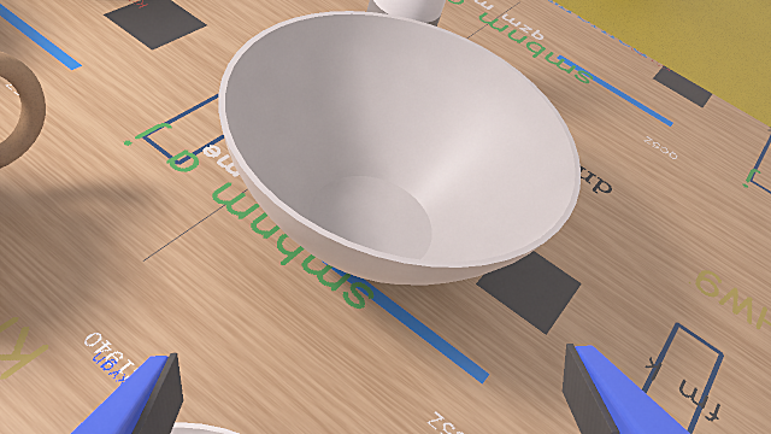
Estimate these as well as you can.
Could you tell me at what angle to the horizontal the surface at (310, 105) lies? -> approximately 54 degrees
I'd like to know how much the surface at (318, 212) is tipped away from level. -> approximately 0 degrees
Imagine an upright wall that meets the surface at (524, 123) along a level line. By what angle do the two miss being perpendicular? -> approximately 65 degrees
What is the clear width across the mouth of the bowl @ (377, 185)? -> approximately 17 cm
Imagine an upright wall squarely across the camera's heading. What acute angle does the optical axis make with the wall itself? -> approximately 44 degrees
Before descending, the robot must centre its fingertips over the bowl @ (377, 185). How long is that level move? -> approximately 17 cm
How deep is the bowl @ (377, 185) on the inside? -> approximately 7 cm
